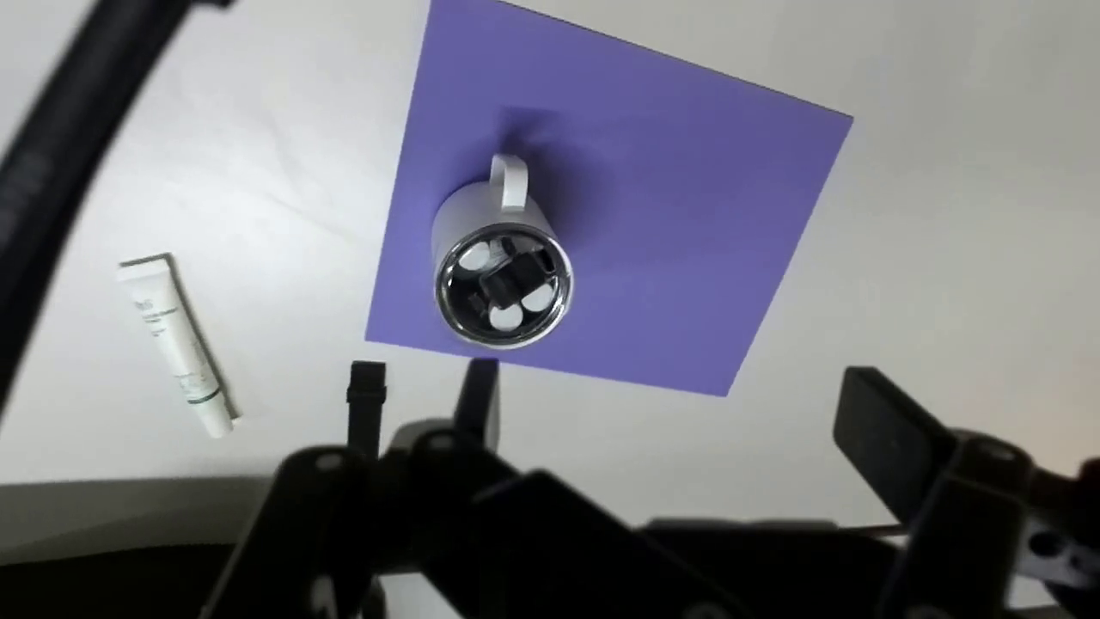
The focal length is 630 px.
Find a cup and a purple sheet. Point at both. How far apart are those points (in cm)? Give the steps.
Cup: at (460, 211), depth ≈ 40.7 cm
Purple sheet: at (688, 215), depth ≈ 49.8 cm
Gap in the image plane ≈ 16.8 cm
Depth gap = 49.8 − 40.7 = 9.1 cm
Total distance = √(gap in the image plane² + depth gap²) = √(16.8² + 9.1²) = 19.1 cm
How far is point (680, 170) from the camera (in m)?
0.480
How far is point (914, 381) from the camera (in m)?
0.634
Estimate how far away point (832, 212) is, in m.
0.524
